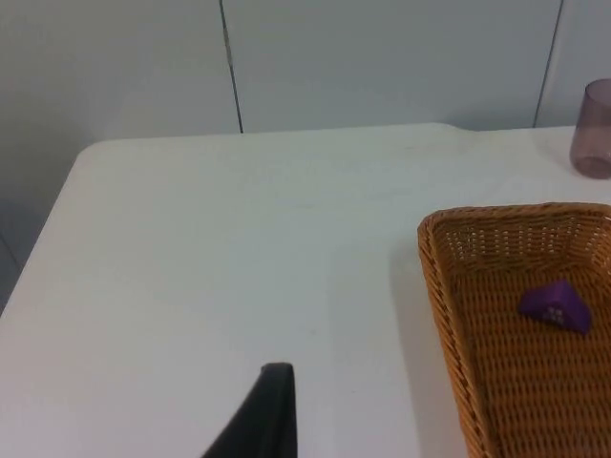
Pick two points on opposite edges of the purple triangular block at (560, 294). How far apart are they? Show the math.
Actual span ≈ 3.9 cm
Opposite edges: (552, 322), (565, 280)
Span in pixels = √((565 − 552)² + (322 − 280)²) = 44 px
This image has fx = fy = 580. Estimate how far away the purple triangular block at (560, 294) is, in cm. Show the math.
Distance = focal length × actual span ÷ span in pixels = 580 × 3.9 ÷ 44 = 51.4 cm
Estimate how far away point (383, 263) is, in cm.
61.3
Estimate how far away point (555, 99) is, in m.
0.81
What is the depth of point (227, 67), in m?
0.78
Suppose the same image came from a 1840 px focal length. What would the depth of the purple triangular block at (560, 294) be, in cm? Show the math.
Distance = focal length × actual span ÷ span in pixels = 1840 × 3.9 ÷ 44 = 163.1 cm
